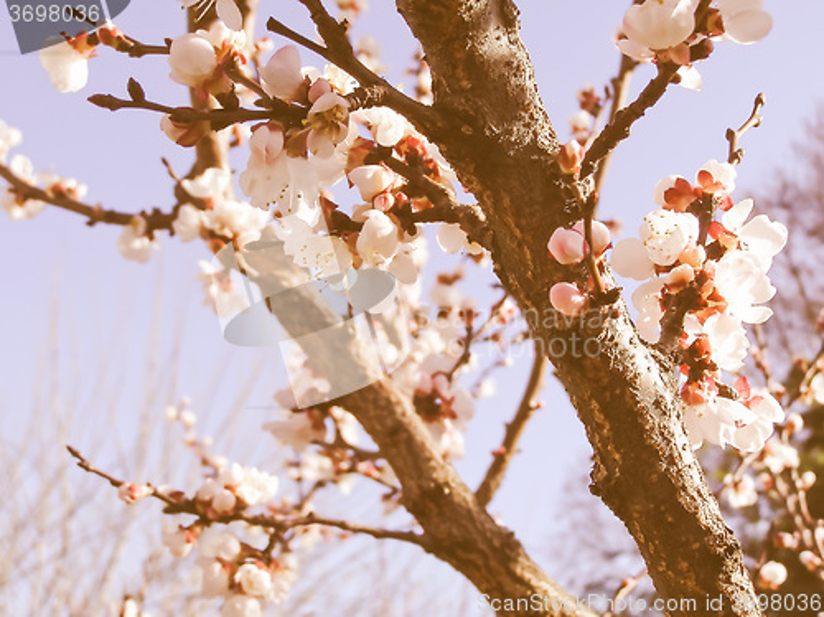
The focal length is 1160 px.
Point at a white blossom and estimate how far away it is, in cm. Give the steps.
Position in the image: (191, 60)
Edge pixels: (190, 84), (195, 33)
Span in the image = √((195 - 190)² + (84 - 33)²) = 51 px
Physical span ≈ 1.8 cm
Depth = focal length × physical span / span in the image = 1160 × 1.8 / 51 = 40.9 cm
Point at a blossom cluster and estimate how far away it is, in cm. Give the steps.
Position in the image: (707, 296)
Edge pixels: (697, 174), (737, 447)
Span in the image = √((737 - 697)² + (447 - 174)²) = 276 px
Physical span ≈ 10.3 cm
Depth = focal length × physical span / span in the image = 1160 × 10.3 / 276 = 43.3 cm
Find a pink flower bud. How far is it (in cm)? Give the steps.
Position in the image: (284, 75)
Edge pixels: (282, 48), (287, 99)
Span in the image = √((287 - 282)² + (99 - 48)²) = 51 px
Physical span ≈ 1.8 cm
Depth = focal length × physical span / span in the image = 1160 × 1.8 / 51 = 40.9 cm
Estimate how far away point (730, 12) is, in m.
0.404
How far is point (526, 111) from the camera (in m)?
0.418
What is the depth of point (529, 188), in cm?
41.2
